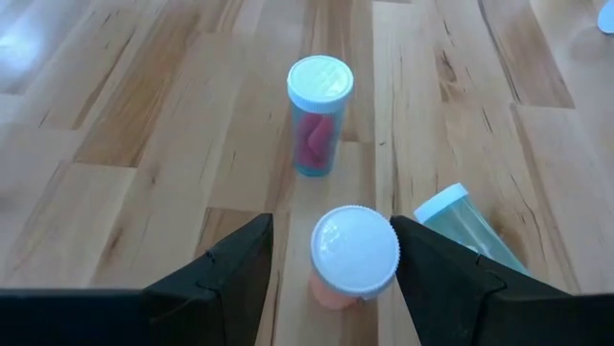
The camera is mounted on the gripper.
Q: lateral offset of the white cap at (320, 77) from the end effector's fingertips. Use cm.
left: 0.6 cm

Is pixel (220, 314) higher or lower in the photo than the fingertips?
lower

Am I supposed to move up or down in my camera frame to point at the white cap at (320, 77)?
up

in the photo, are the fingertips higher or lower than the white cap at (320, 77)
lower

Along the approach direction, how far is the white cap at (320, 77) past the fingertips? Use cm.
3.4 cm

